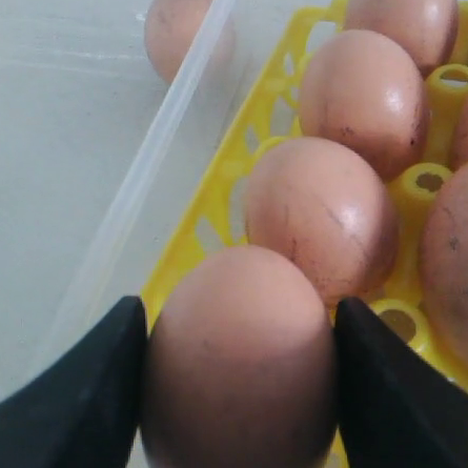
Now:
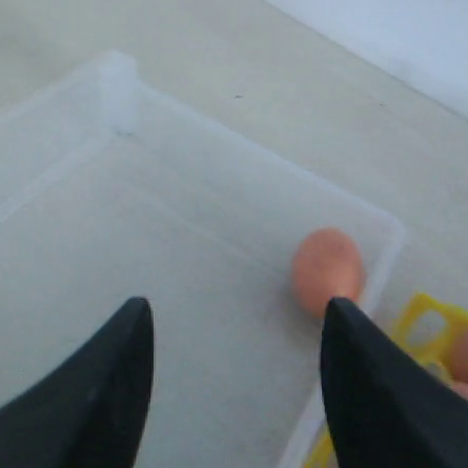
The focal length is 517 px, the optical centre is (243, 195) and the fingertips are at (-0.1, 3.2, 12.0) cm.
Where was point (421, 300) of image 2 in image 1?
[303, 16]
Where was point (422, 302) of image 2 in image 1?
[305, 18]
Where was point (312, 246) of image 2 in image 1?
[152, 5]
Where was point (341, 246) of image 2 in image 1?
out of view
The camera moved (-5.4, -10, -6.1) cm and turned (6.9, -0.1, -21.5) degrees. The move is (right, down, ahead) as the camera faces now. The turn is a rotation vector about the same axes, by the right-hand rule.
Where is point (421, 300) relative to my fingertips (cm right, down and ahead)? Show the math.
Same point in image 1: (303, 16)
Lens distortion: small
With the camera's turn undone = (303, 16) rotated by (-6.9, 0.1, 21.5) degrees = (350, 115)
Shift in y = 115 - 300 = -185 px
Pixels from centre = 115 - 195 = -80 px
Depth = (focal length · move down - pixels from centre · move ahead) / shift = (517 · (-10) - (-80) · (-6.1)) / (-185) = (-5170 - 488) / (-185) = -5658 / (-185) = 30.6 cm
Right of the camera ≈ 10.4 cm
Down from the camera ≈ 6.1 cm
From the fingertips = (right, down, depth) - fingertips = (10.4, 6.1, 30.6) - (-0.1, 3.2, 12.0) = (10.5, 2.9, 18.6) cm
Between the fingers? no
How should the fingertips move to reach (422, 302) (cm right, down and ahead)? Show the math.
Same point in image 1: (305, 18)
Lens distortion: small
With the camera's turn undone = (305, 18) rotated by (-6.9, 0.1, 21.5) degrees = (352, 117)
Shift in y = 117 - 302 = -185 px
Pixels from centre = 117 - 195 = -78 px
Depth = (focal length · move down - pixels from centre · move ahead) / shift = (517 · (-10) - (-78) · (-6.1)) / (-185) = (-5170 - 475.8) / (-185) = -5645.8 / (-185) = 30.5 cm
Right of the camera = (x - centre x) · depth / focal length = (422 - 243) · 30.5 / 517 = 10.6 cm
Down from the camera = (y - centre y) · depth / focal length = (302 - 195) · 30.5 / 517 = 6.3 cm
From the fingertips = (right, down, depth) - fingertips = (10.6, 6.3, 30.5) - (-0.1, 3.2, 12.0) = (10.7, 3.1, 18.5) cm
Between the fingers? no
